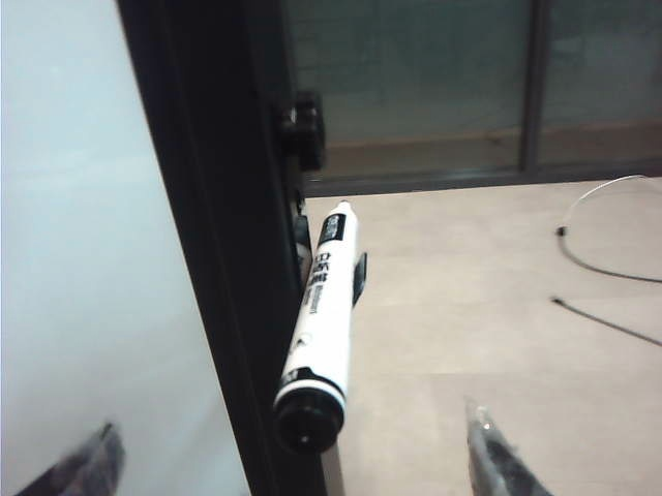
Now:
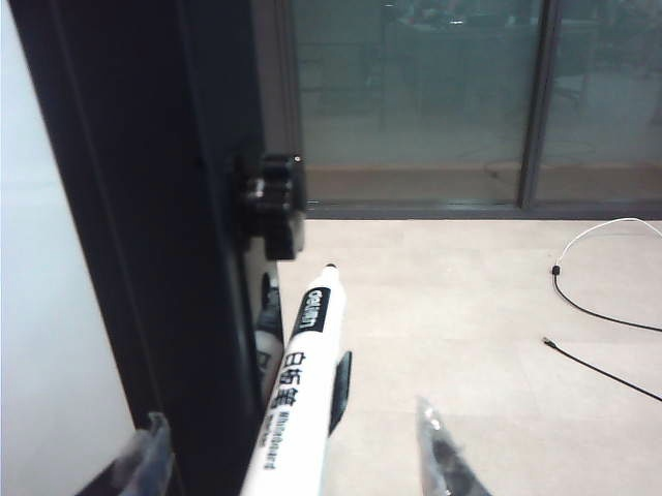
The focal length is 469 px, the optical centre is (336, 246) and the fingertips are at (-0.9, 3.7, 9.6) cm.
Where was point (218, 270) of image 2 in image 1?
[268, 175]
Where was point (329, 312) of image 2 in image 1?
[346, 229]
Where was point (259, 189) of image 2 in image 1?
[292, 117]
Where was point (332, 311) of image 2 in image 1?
[348, 228]
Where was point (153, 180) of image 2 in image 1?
[222, 110]
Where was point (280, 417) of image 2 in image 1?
[316, 288]
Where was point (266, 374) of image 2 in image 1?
[302, 268]
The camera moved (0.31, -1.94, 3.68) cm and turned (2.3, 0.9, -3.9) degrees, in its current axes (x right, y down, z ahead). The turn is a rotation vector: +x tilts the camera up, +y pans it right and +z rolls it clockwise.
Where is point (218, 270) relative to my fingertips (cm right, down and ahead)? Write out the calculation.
In image 1: (268, 175)
Lens distortion: small
Without the rotation = (268, 175) rotated by (-2.3, -0.9, 3.9) degrees = (265, 189)
Parallax in y = 189 - 270 = -81 px
Pixels from centre = 189 - 246 = -57 px
Depth = (focal length * move down - pixels from centre * move ahead) / parallax = (469 * (-1.94) - (-57) * 3.68) / (-81) = (-909.86 - (-209.76)) / (-81) = -700.1 / (-81) = 8.6 cm
Right of the camera = (x - centre x) * depth / focal length = (218 - 336) * 8.6 / 469 = -2.2 cm
Down from the camera = (y - centre y) * depth / focal length = (270 - 246) * 8.6 / 469 = 0.4 cm
Offset = (right, down, depth) - fingertips = (-2.2, 0.4, 8.6) - (-0.9, 3.7, 9.6) = (-1.3, -3.3, -1.0) cm
Between the fingers? no
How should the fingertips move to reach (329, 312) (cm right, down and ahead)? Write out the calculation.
In image 1: (346, 229)
Lens distortion: small
Without the rotation = (346, 229) rotated by (-2.3, -0.9, 3.9) degrees = (339, 248)
Parallax in y = 248 - 312 = -64 px
Pixels from centre = 248 - 246 = 2 px
Depth = (focal length * move down - pixels from centre * move ahead) / parallax = (469 * (-1.94) - 2 * 3.68) / (-64) = (-909.86 - 7.36) / (-64) = -917.22 / (-64) = 14.3 cm
Right of the camera = (x - centre x) * depth / focal length = (329 - 336) * 14.3 / 469 = -0.2 cm
Down from the camera = (y - centre y) * depth / focal length = (312 - 246) * 14.3 / 469 = 2.0 cm
Offset = (right, down, depth) - fingertips = (-0.2, 2.0, 14.3) - (-0.9, 3.7, 9.6) = (0.7, -1.7, 4.7) cm
Between the fingers? no
